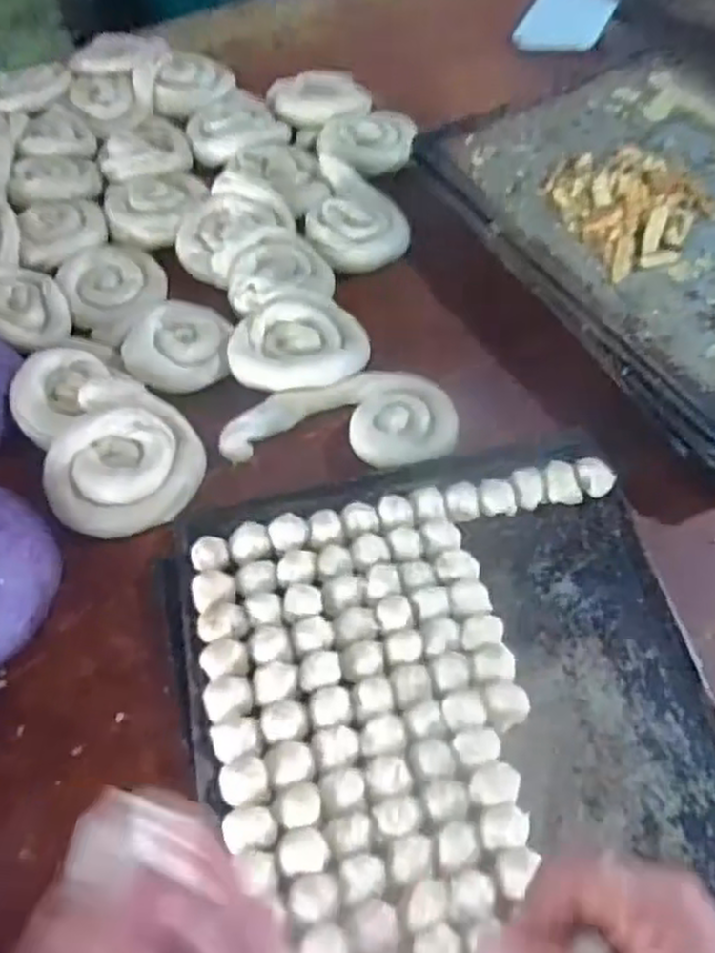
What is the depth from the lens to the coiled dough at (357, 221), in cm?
77.7
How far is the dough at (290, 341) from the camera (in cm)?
67.6
